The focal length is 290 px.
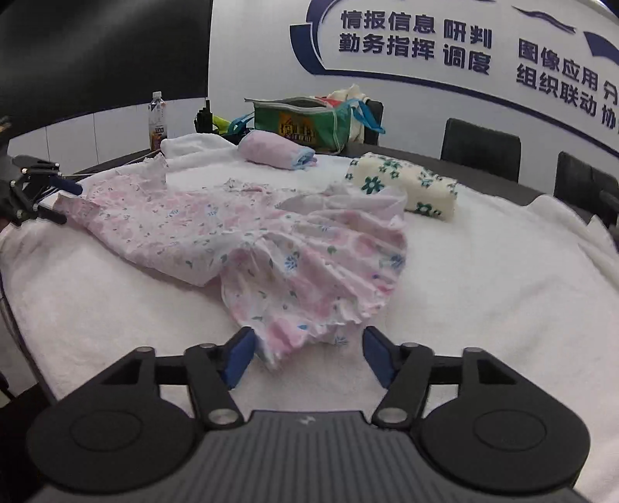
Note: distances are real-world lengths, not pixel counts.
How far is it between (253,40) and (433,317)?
331.0 cm

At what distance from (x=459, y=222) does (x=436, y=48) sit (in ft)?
7.970

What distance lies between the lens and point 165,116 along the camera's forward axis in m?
0.785

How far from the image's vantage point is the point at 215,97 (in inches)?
95.81

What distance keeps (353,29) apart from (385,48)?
35.2 centimetres

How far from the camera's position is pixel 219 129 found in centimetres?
98.2

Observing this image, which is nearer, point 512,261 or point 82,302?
point 82,302

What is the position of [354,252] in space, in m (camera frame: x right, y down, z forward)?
(0.031, -0.008, 0.195)

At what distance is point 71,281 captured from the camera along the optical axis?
21.9 centimetres

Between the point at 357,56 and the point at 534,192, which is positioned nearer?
the point at 534,192

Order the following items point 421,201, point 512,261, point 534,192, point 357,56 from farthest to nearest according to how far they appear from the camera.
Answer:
point 357,56 → point 534,192 → point 421,201 → point 512,261

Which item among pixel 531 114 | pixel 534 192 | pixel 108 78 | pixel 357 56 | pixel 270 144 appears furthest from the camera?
pixel 357 56

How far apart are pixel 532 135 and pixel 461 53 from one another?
936 millimetres

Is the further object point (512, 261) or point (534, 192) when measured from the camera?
point (534, 192)

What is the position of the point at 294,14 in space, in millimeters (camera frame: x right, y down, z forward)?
(-140, -2485, 2093)

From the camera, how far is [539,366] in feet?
0.538

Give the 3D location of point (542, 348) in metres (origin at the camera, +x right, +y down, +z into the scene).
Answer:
(0.199, 0.072, 0.180)

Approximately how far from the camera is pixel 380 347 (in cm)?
10.6

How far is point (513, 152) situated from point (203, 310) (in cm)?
172.7

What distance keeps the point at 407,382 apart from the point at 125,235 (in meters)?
0.308

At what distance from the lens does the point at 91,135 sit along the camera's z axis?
4.812 feet

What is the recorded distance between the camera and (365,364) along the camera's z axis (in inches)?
6.77

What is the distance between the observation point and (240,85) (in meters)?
2.650
